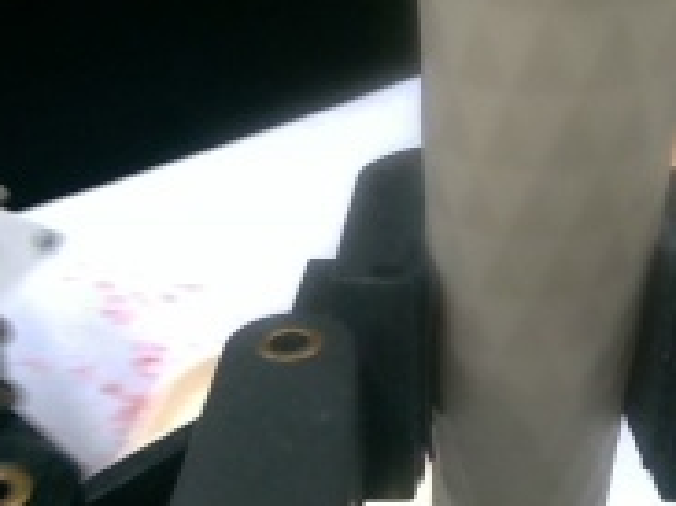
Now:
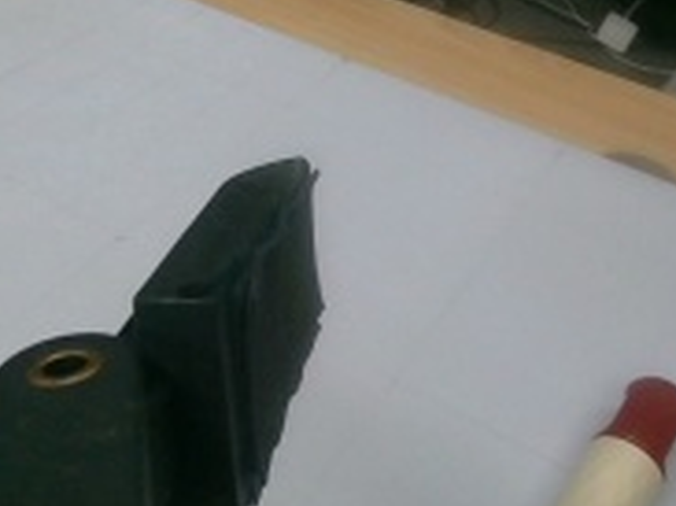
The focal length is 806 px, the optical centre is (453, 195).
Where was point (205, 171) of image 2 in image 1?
out of view
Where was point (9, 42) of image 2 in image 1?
hidden
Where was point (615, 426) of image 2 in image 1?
out of view
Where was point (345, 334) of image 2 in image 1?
out of view
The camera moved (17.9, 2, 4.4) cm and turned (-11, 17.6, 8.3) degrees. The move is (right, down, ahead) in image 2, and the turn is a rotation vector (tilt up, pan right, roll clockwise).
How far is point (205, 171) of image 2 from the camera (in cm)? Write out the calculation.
Match in image 1: out of view, so can't triangulate
Depth by eye ≈ 33.4 cm
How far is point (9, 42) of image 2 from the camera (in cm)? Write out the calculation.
Match in image 1: hidden, so can't triangulate
Depth by eye ≈ 39.1 cm
